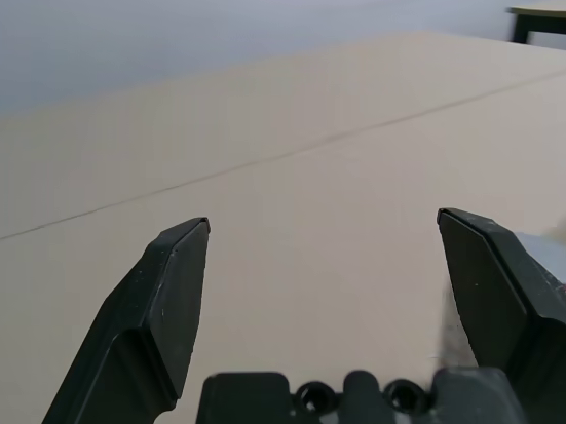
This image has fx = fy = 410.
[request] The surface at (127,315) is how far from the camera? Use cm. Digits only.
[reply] 8.0
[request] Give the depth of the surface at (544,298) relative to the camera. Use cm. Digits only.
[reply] 7.7
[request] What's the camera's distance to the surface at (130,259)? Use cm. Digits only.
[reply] 37.1
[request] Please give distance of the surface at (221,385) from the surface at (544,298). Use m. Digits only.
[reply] 0.063
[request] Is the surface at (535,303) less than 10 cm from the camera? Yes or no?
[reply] yes
